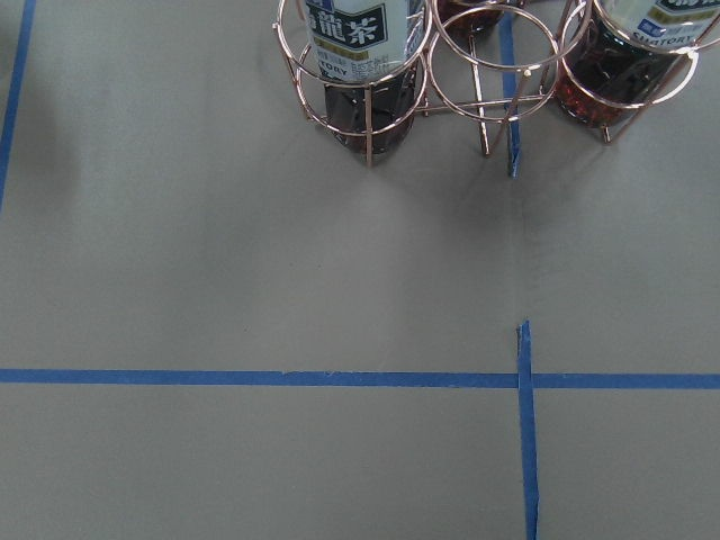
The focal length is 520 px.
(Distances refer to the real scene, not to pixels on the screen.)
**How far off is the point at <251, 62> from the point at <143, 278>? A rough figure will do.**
about 19 cm

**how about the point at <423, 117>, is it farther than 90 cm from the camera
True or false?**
false

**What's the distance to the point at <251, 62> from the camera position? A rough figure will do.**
about 42 cm

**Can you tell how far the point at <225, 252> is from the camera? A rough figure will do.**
about 39 cm

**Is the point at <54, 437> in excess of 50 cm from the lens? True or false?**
false

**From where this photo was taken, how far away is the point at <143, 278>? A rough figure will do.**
about 39 cm

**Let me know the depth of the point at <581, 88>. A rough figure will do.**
about 35 cm

